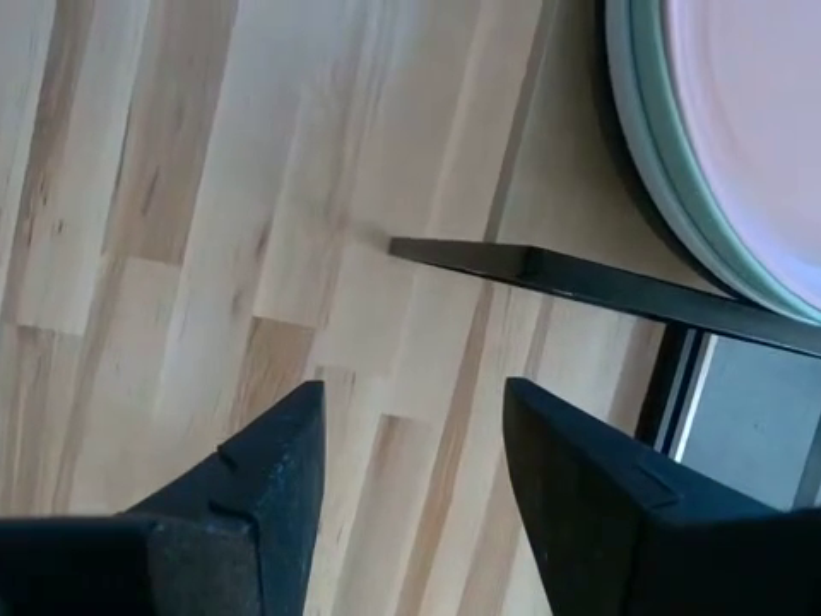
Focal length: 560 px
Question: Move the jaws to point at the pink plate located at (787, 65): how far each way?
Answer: Right 4.5in, then up 2.6in

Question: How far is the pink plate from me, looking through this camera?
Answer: 6.4in

